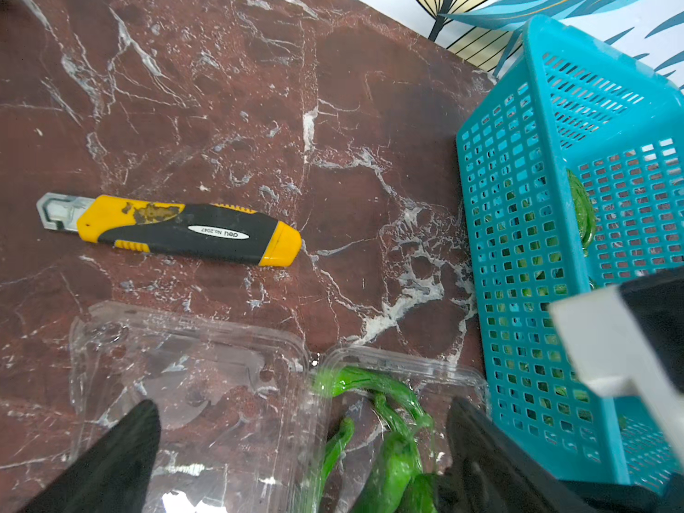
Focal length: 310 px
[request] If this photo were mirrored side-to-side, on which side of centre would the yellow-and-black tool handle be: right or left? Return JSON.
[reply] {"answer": "right"}
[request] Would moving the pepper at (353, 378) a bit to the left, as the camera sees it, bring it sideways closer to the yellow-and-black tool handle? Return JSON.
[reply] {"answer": "yes"}
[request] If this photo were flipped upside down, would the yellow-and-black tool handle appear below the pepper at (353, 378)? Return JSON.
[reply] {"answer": "yes"}
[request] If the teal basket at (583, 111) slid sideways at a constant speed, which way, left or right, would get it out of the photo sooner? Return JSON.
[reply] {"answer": "right"}
